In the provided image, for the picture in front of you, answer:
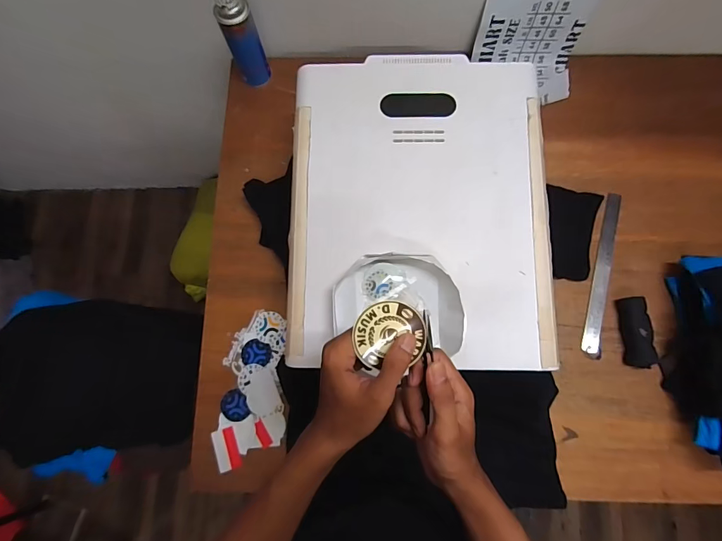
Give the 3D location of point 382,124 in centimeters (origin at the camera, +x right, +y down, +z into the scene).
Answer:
(3.6, -23.9, 61.8)

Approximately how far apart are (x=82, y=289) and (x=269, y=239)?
128.2 centimetres

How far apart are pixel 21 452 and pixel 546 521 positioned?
1613 millimetres

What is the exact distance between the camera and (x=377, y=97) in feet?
2.052

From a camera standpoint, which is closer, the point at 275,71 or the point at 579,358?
the point at 579,358

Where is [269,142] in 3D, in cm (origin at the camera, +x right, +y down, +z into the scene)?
(-20.0, -28.1, 82.3)

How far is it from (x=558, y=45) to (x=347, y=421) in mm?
877

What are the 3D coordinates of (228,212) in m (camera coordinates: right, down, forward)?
(-0.272, -0.119, 0.767)

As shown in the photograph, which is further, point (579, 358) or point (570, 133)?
point (570, 133)

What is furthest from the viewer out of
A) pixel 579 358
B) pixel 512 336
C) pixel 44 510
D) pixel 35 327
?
pixel 44 510

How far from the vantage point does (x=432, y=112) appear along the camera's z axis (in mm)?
618

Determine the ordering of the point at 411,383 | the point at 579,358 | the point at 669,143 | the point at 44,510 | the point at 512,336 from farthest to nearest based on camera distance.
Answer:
the point at 44,510, the point at 669,143, the point at 579,358, the point at 512,336, the point at 411,383

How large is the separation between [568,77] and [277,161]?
2.100 ft

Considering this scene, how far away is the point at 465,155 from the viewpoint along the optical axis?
59.7 centimetres

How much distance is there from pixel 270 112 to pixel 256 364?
54.5 cm

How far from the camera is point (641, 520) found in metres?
1.333

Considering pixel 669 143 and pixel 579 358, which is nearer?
pixel 579 358

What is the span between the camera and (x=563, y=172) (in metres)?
0.768

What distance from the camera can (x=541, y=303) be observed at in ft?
1.823

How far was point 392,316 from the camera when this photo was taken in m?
0.336

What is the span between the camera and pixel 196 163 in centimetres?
184.8

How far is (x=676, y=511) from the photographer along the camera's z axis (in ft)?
4.379

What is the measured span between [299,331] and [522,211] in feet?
1.280
